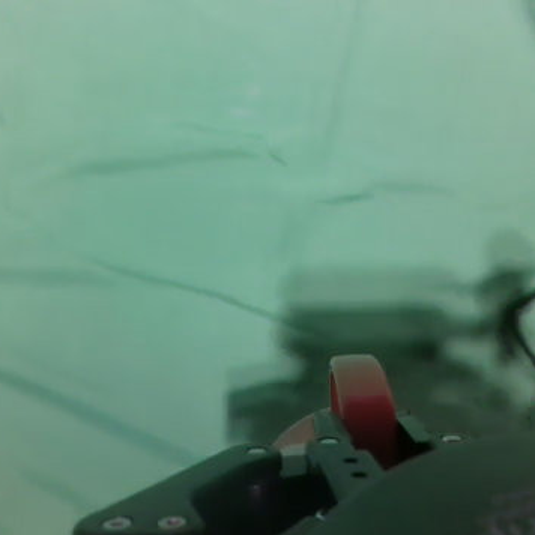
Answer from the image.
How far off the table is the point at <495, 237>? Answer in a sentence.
Its height is 0.0 cm.
